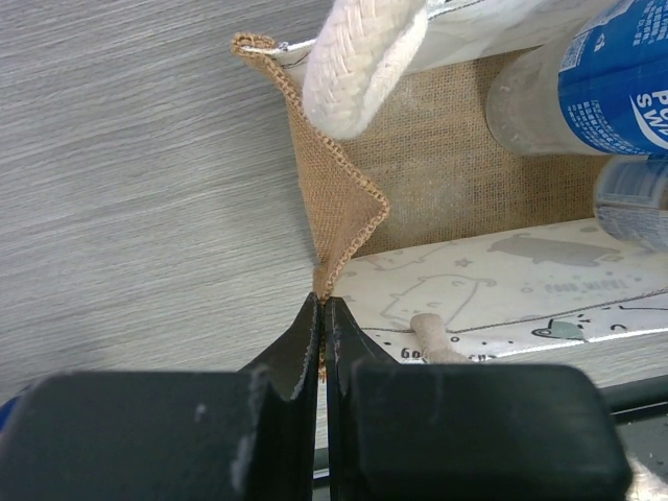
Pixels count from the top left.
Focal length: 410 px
### Where along the depth axis is pixel 287,32, counting from the camera in cm?
25.4 cm.

### Looking at this photo, is pixel 545,150 or pixel 164,483 farther from where the picture was taken?
Pixel 545,150.

### Estimate the distance between the camera and pixel 482,285. (Unit: cm)
20.5 cm.

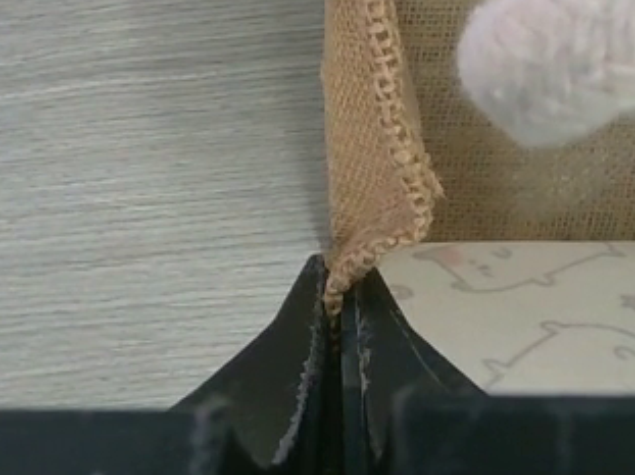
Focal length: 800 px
### Where along the depth axis is pixel 227,162, counting from the camera in cm?
26.9 cm.

### Estimate the distance between the camera and pixel 11,176. (Unit: cm)
27.4 cm.

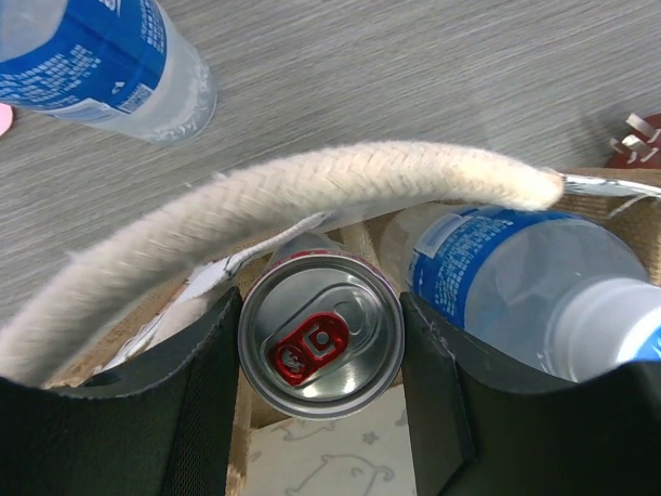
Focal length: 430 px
### Where along the depth axis is pixel 496,42, counting from the camera in cm?
26.8 cm.

### Estimate the distance between the camera and pixel 240,113. (Unit: cm)
26.9 cm.

